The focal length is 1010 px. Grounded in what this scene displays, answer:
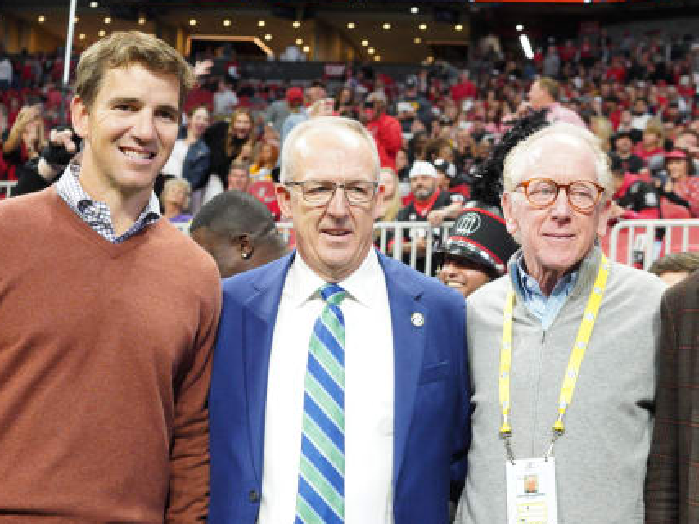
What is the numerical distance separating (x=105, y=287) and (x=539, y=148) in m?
1.11

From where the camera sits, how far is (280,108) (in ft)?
45.7

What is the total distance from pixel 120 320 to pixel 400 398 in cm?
69

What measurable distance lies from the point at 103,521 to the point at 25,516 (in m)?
0.16

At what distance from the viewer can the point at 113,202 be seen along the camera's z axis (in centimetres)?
249

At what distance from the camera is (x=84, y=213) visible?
8.00 feet

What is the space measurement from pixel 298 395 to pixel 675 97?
19.6m

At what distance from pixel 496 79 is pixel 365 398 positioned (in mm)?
24523

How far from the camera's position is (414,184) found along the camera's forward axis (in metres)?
8.27

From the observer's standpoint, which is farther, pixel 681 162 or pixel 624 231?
pixel 681 162

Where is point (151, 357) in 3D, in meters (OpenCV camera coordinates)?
(-0.45, 0.22, 2.36)

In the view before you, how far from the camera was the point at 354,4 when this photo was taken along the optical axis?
113 ft

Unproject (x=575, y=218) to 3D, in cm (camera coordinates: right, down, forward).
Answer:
(56, -11, 248)

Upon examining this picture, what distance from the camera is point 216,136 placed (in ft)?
31.4

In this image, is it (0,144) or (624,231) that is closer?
(624,231)

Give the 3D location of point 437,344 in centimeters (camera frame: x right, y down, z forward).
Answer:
(22, 21, 255)

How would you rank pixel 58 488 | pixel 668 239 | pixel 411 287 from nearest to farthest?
pixel 58 488
pixel 411 287
pixel 668 239

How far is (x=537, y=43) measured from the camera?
3262 cm

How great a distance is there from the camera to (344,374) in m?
2.50

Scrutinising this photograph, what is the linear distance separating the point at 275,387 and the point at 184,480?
315 mm

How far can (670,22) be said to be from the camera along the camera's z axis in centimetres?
3004

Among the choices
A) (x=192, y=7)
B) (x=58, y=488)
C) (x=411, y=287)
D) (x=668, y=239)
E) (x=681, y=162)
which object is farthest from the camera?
(x=192, y=7)

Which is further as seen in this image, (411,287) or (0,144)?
(0,144)
